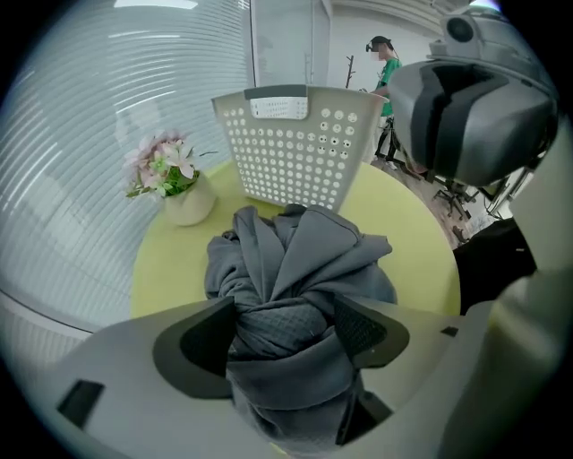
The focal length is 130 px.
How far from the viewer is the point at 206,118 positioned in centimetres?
37.6

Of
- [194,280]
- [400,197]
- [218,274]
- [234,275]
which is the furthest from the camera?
[400,197]

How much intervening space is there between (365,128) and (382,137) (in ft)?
10.341

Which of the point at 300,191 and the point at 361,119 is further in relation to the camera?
the point at 300,191

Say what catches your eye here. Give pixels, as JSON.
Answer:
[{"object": "grey garment", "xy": [300, 247]}]

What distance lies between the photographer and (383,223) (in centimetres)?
27.3

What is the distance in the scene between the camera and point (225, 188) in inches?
14.16

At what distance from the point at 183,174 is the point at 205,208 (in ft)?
0.382

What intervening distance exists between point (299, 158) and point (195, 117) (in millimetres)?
467

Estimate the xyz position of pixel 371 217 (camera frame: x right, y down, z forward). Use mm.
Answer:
(199, -32, 285)

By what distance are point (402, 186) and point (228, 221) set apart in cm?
55.2

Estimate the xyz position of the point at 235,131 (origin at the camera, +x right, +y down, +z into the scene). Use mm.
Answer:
(-83, -165, 186)

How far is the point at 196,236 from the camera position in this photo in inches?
10.01

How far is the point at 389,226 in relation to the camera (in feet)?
0.878

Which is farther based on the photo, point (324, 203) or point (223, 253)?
point (324, 203)

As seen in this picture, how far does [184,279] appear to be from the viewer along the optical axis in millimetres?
197

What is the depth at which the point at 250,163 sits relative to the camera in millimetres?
232

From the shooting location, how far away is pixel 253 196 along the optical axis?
1.019ft
